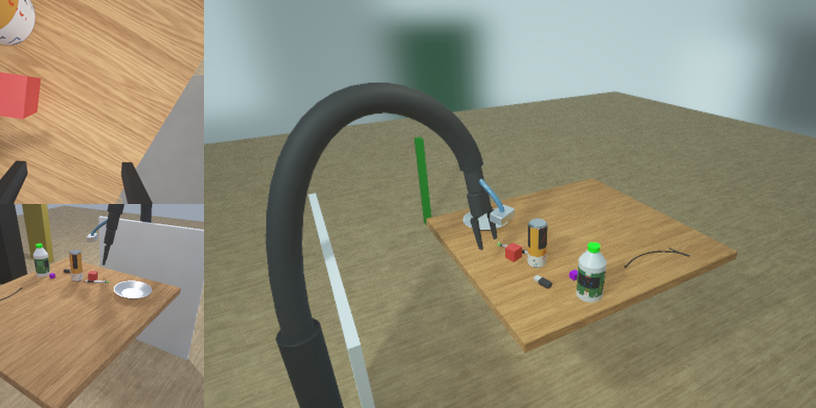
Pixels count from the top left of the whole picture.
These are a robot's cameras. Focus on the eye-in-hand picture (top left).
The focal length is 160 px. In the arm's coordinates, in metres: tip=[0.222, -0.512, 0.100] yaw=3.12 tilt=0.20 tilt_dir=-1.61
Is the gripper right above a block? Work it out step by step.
Block: at (9, 94)
Going straight down, the gripper lands at: (79, 136)
Offset right in the picture ~ -0.055 m
Offset up in the picture ~ 0.046 m
Picture right, in the arm's axes = (cos(yaw), sin(yaw)) = (cos(3.12), sin(3.12)) = (-1.000, 0.022)
Picture up, in the arm's axes = (-sin(yaw), cos(yaw)) = (-0.022, -1.000)
Move = offset right * picture right + offset up * picture up = -0.055 * (-1.000, 0.022) + 0.046 * (-0.022, -1.000) = (0.054, -0.047) m
Goal = tip + move = (0.222, -0.512) + (0.054, -0.047) = (0.276, -0.559) m
Length of the move = sqrt(0.054**2 + (-0.047)**2) = 0.072 m
Lined up (within 0.02 m)? 0.072 >= 0.02, so no
